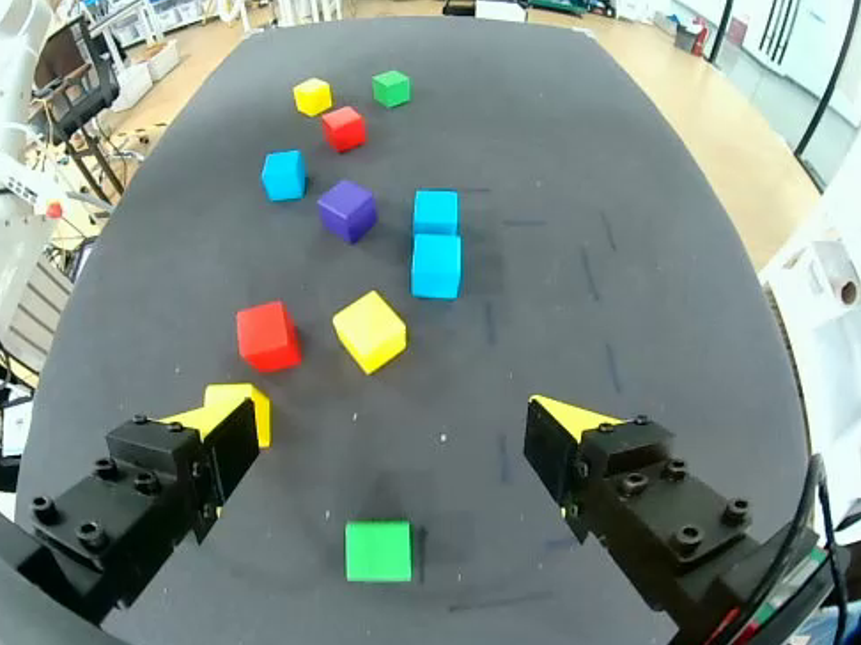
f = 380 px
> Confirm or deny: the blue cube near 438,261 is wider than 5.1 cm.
Nope.
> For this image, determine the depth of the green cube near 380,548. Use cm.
Looks like 13.9 cm.
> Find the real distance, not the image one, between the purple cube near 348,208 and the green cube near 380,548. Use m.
Around 0.214 m, point to point.
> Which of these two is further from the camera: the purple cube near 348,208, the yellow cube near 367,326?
That's the purple cube.
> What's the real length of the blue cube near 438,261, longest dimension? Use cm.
Estimated 4.2 cm.
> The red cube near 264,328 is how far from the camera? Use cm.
It's roughly 20.8 cm from the lens.
